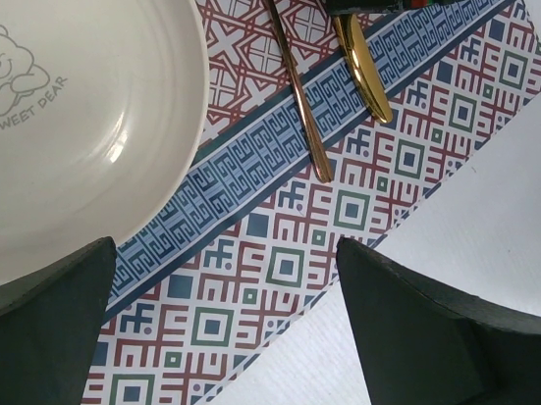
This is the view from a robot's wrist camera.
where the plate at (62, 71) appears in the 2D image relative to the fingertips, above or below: above
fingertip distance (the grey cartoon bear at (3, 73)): 14.4 cm
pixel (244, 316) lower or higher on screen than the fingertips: lower
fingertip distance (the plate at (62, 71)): 13.1 cm
